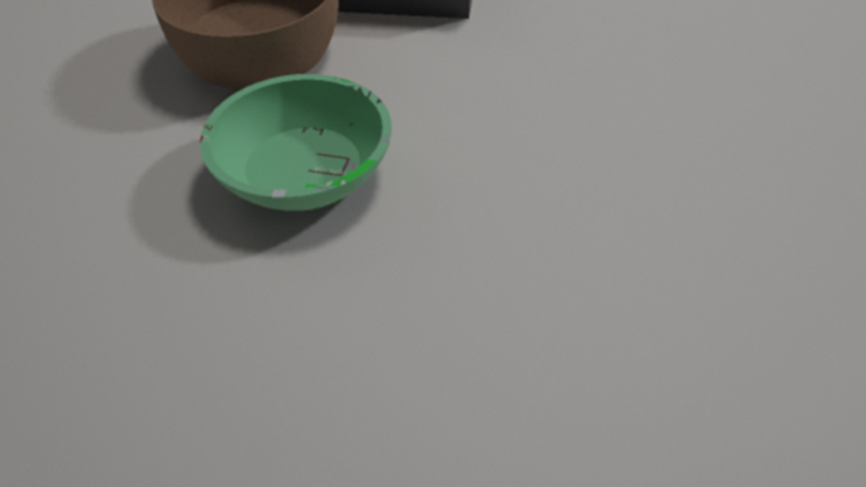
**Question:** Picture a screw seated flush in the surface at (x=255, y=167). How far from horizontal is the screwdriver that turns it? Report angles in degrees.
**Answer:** 90

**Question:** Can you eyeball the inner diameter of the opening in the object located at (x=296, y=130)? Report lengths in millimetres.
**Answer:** 60

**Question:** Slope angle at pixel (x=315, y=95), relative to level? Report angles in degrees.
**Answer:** 62

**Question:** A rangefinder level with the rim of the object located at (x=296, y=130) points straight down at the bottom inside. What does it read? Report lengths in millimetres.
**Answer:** 16

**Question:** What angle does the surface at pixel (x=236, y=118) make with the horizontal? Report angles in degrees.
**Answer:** 64

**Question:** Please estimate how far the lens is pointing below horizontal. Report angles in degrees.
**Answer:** 47

